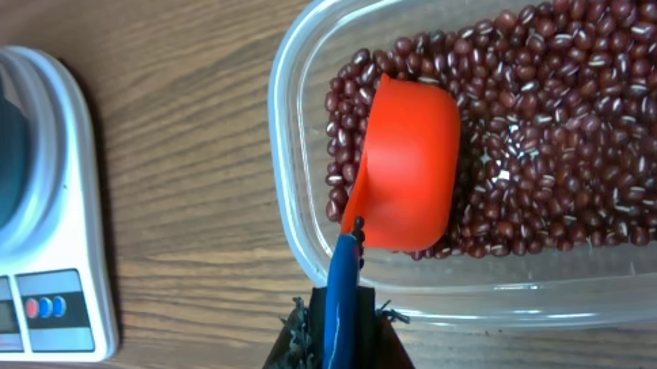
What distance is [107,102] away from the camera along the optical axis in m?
0.310

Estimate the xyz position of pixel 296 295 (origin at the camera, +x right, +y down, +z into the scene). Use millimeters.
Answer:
(-17, 60, 242)

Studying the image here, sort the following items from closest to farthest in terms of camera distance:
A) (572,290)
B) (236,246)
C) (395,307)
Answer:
(572,290), (395,307), (236,246)

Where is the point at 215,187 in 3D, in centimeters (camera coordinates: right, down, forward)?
(-6.7, 0.2, 26.8)

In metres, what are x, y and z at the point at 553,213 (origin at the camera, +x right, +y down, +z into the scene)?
(0.084, 0.011, 0.160)

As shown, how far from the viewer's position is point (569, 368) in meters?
0.182

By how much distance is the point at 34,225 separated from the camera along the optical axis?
0.292m

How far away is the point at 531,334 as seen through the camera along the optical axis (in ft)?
0.619

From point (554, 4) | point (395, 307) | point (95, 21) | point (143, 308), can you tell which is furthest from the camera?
point (95, 21)

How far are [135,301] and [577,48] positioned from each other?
289 millimetres

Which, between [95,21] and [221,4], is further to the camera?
[95,21]

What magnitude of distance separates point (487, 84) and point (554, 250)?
0.257 feet

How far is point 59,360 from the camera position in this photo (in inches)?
12.19

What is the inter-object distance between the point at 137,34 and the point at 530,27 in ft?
0.817

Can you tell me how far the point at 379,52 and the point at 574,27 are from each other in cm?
7.2

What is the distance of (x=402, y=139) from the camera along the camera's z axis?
13.6cm

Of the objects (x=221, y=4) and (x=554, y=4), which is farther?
(x=221, y=4)

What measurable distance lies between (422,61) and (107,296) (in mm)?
250

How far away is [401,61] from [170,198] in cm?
17.9

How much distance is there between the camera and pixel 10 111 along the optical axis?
0.263 m

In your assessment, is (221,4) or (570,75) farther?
(221,4)

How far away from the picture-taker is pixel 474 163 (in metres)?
0.169

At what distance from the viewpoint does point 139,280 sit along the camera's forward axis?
295mm
